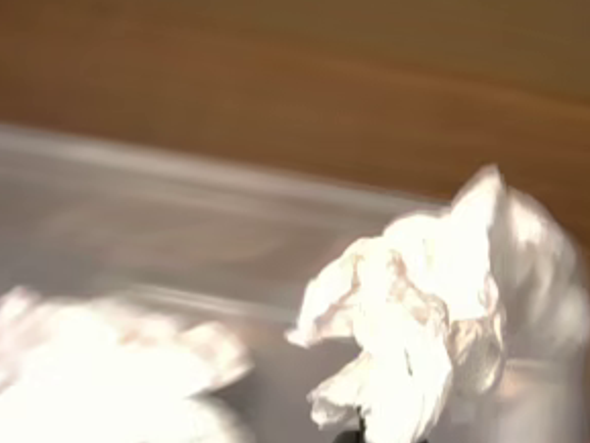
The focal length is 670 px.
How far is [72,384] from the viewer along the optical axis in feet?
0.961

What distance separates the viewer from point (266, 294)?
1.054 ft

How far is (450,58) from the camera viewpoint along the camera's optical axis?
0.383 metres

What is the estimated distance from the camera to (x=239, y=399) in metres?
0.303

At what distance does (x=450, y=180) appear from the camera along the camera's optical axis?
0.360 meters

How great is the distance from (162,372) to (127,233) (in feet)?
0.205

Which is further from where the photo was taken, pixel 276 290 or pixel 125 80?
pixel 125 80

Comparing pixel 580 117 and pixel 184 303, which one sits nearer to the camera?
pixel 184 303

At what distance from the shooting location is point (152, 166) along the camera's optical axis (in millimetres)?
253

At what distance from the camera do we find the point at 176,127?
39.8 cm

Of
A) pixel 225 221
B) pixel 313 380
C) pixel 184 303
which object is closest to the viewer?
pixel 225 221

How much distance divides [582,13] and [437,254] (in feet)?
0.935

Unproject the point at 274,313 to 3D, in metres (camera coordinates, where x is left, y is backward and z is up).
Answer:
(0.009, -0.321, -0.044)

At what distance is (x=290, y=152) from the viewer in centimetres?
38.1

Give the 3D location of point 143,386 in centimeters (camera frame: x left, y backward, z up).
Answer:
(6.3, -29.2, -7.1)

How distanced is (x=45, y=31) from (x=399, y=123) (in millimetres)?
236

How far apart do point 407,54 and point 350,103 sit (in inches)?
1.78

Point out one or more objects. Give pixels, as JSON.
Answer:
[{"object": "clear tub", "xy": [39, 188]}]
